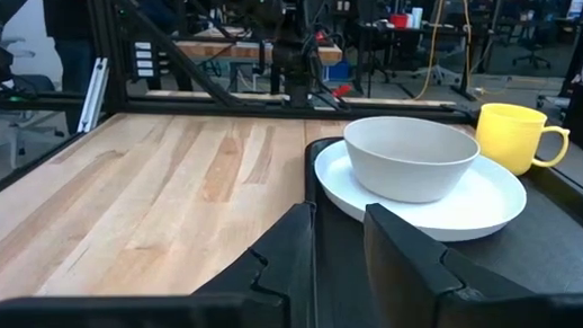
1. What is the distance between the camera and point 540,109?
~337.8 centimetres.
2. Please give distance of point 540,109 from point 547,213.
~366.8 centimetres.
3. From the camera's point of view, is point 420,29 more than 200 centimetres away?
Yes.
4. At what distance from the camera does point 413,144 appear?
~50.2 centimetres.
